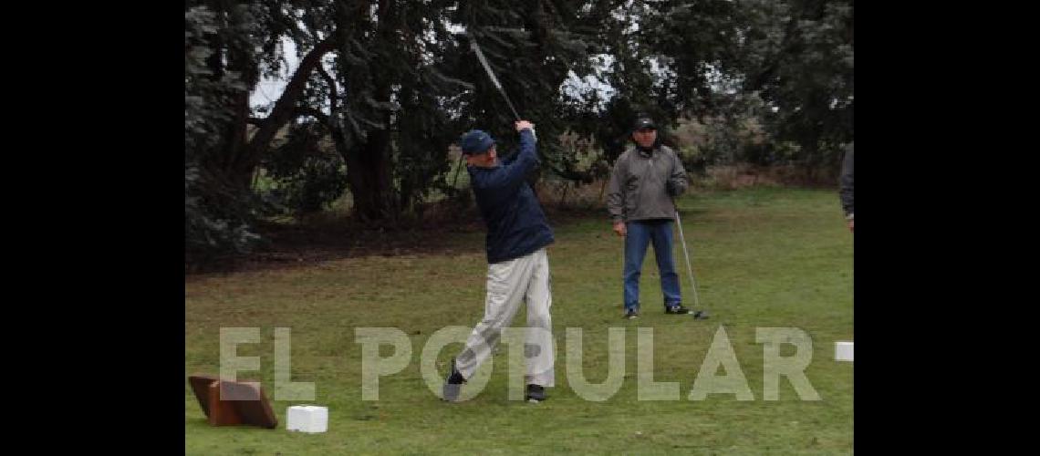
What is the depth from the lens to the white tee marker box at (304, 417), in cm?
939.8
